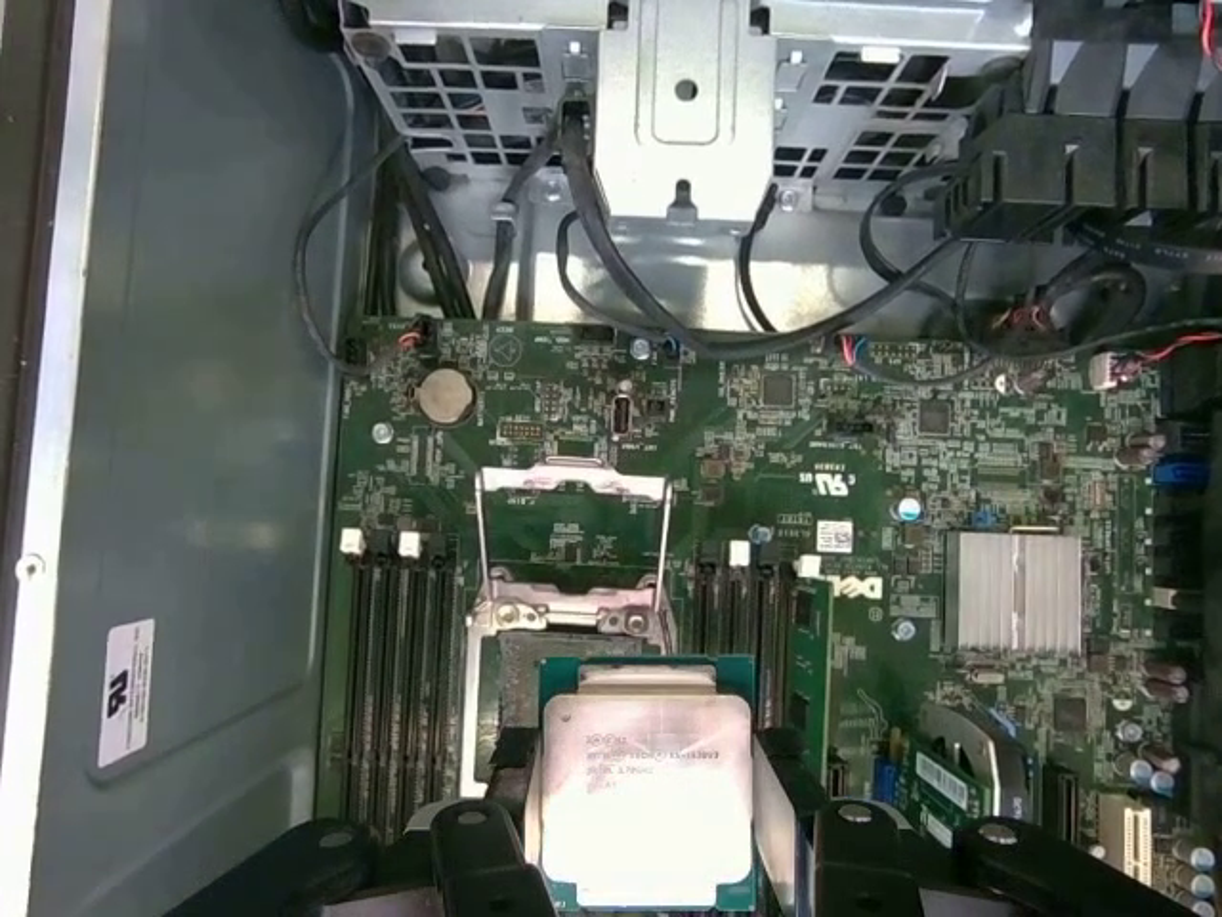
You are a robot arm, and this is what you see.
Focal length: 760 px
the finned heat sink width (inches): 1.8
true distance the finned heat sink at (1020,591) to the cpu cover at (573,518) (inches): 6.3
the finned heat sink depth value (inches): 10.4
